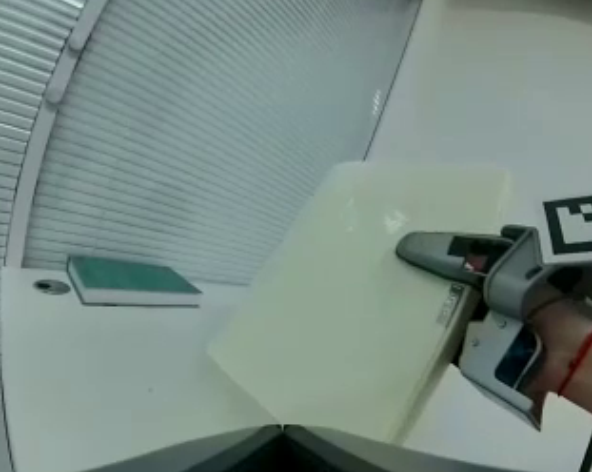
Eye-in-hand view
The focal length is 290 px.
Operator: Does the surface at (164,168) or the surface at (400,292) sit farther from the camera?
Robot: The surface at (164,168).
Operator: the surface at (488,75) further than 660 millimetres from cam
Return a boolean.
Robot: True
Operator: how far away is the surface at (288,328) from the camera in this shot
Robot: 290 millimetres.
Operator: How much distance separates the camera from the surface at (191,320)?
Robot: 521 millimetres.
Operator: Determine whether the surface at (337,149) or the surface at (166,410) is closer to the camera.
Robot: The surface at (166,410).
